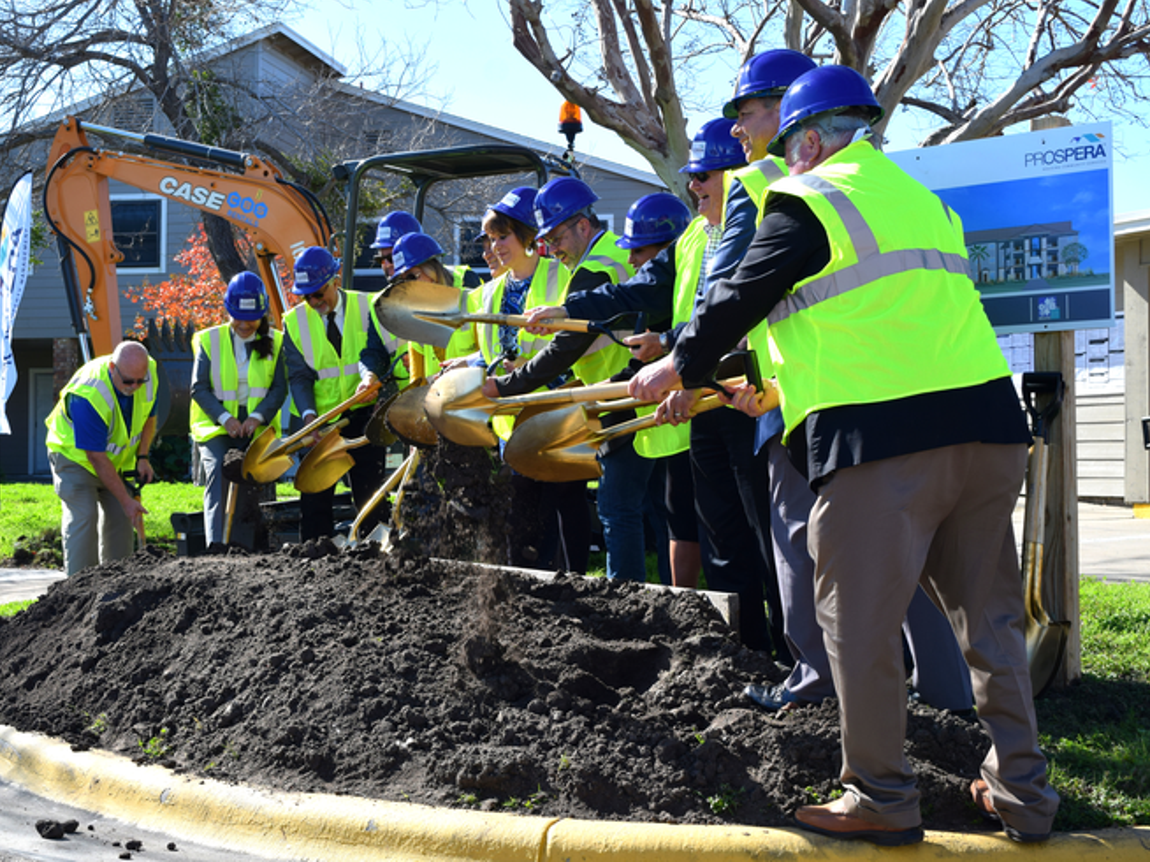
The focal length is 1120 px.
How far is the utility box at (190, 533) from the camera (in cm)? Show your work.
Edges: (188, 512), (188, 556)
True size ≈ 29.7 cm
Size in the image = 556 - 512 = 44 px
Distance = focal length * true size / size in the image = 1120 * 29.7 / 44 = 756.0 cm
